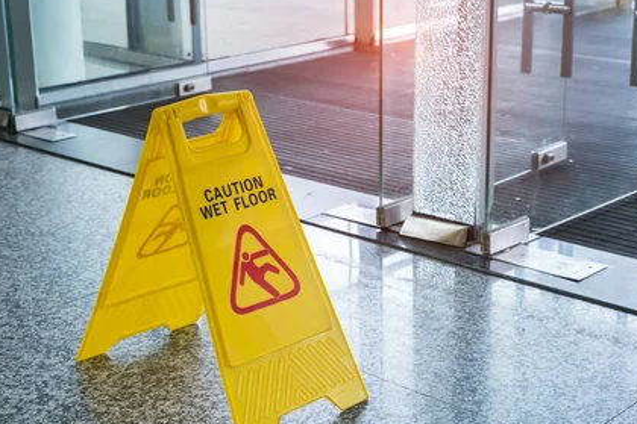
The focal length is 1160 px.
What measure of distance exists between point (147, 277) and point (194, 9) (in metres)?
3.61

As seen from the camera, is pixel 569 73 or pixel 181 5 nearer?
pixel 569 73

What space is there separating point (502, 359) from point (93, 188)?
227cm

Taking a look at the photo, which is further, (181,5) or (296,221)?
(181,5)

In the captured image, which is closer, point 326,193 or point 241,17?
point 326,193

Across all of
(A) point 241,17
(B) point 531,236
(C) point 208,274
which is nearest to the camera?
(C) point 208,274

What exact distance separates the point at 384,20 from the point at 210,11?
3232 mm

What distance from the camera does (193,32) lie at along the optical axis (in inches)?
268

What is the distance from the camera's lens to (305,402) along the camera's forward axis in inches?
113

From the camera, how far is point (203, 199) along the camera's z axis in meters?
2.85

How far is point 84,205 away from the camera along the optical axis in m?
4.68

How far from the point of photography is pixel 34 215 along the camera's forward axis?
15.0ft

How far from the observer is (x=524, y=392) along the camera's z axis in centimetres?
304

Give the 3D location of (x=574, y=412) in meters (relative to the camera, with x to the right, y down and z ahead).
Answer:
(0.64, 0.50, 2.93)

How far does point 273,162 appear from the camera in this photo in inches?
117

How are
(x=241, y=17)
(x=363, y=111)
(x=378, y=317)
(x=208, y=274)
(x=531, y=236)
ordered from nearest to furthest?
(x=208, y=274), (x=378, y=317), (x=531, y=236), (x=363, y=111), (x=241, y=17)

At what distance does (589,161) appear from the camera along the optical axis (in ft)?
15.1

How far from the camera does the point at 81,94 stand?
6.27 metres

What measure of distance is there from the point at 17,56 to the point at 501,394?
364 centimetres

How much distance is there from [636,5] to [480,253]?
1.28 metres

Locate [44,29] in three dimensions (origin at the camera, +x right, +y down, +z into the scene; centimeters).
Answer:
(-144, -96, 610)

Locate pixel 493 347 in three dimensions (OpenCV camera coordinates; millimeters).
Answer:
(499, 386, 3319)

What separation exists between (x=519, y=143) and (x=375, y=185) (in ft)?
2.84
